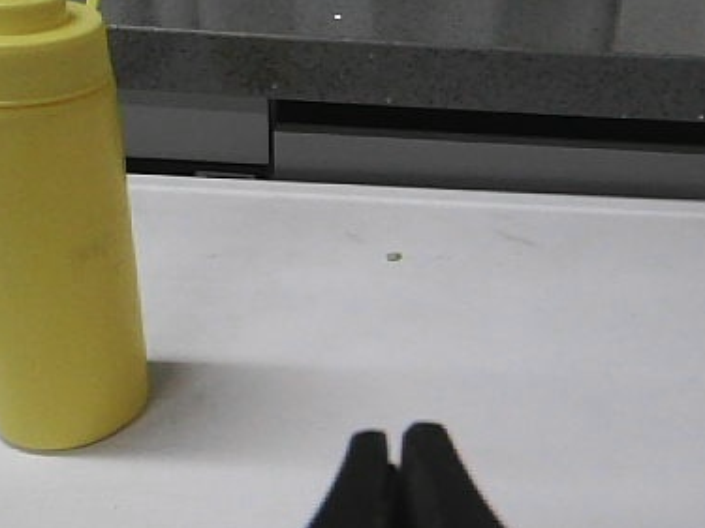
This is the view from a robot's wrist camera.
> Which of the point at (38, 393) or the point at (337, 173) is the shorter distance from the camera?
The point at (38, 393)
> Along the viewing direction, how far away is the point at (333, 312)?
46.2 cm
> Are the camera and the point at (249, 239) separated by more than 100 cm?
No
> From the camera, how far is the point at (561, 472)?
36.3 cm
> What's the distance from my viewpoint to the point at (320, 181)?
60.5 cm
> What distance separates the point at (546, 168) from the camera?
58.9 cm
